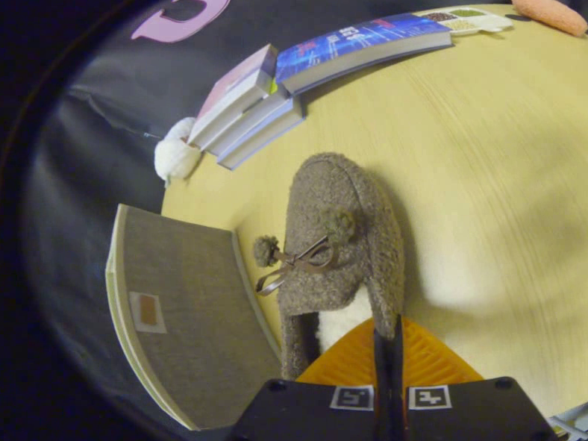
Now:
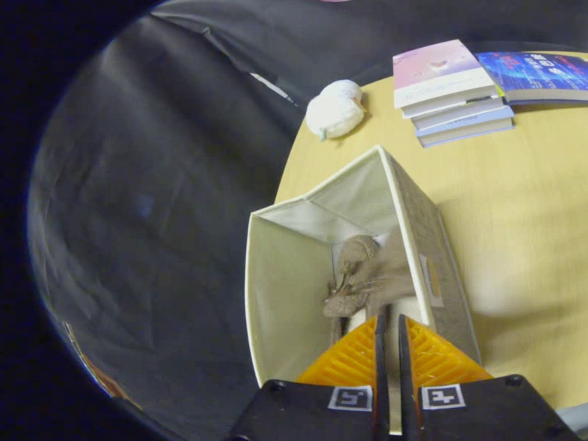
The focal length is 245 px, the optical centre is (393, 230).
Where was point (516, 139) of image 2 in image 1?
[306, 132]
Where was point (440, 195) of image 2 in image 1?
[234, 221]
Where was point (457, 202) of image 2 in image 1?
[247, 223]
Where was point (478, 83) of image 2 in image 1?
[245, 89]
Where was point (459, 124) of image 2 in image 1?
[246, 138]
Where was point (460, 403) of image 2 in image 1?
on the gripper
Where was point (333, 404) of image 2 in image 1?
on the gripper
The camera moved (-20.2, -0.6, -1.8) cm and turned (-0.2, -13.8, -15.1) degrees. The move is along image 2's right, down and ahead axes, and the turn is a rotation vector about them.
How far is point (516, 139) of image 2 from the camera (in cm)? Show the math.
Match in image 1: (306, 132)
Lens distortion: too large to triangulate
Depth by eye ≈ 33.4 cm
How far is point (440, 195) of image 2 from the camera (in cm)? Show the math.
Match in image 1: (234, 221)
Lens distortion: too large to triangulate
Depth by eye ≈ 35.6 cm
